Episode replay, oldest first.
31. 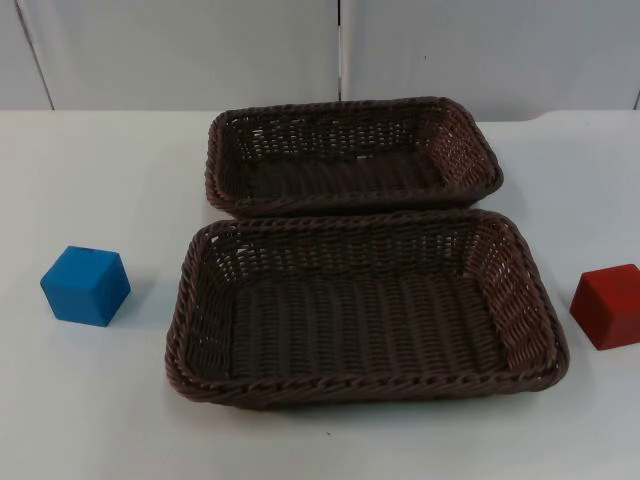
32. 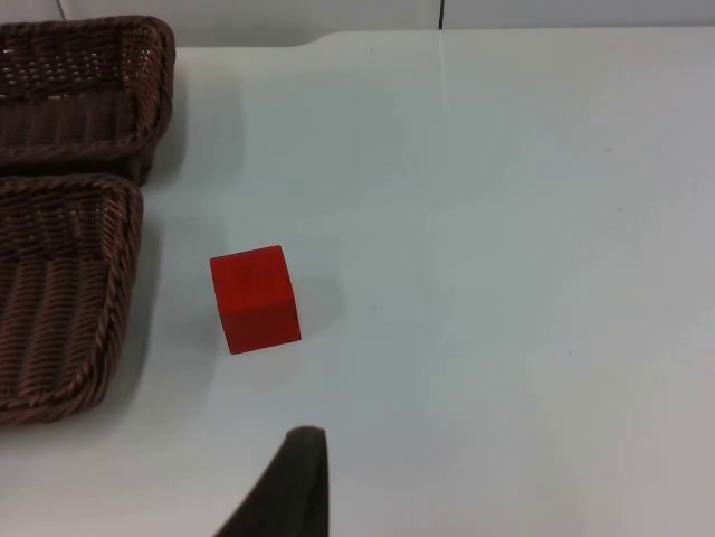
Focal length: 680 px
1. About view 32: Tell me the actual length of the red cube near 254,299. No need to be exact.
3 in
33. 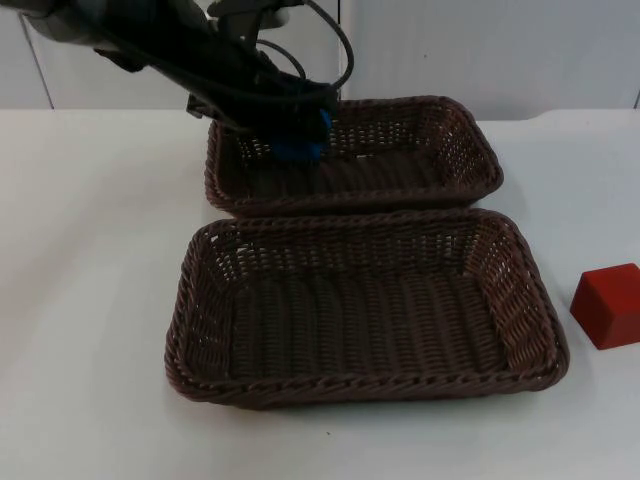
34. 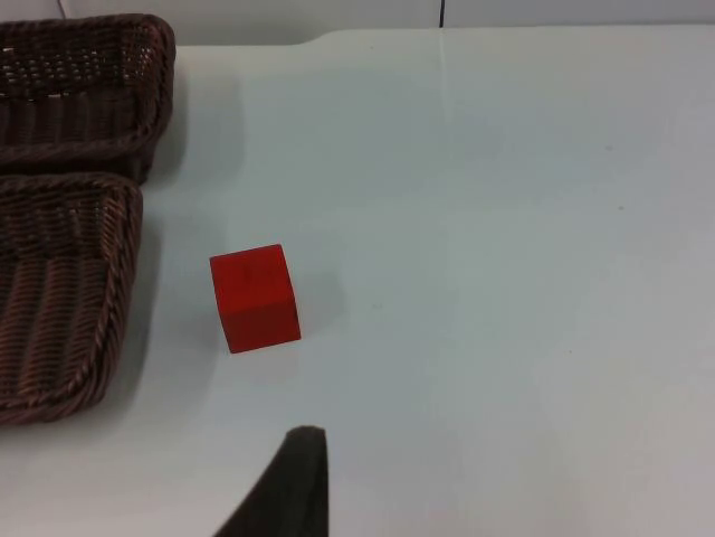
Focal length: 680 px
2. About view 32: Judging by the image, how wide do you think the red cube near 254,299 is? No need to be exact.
2 in
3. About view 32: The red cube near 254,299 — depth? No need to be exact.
17 in
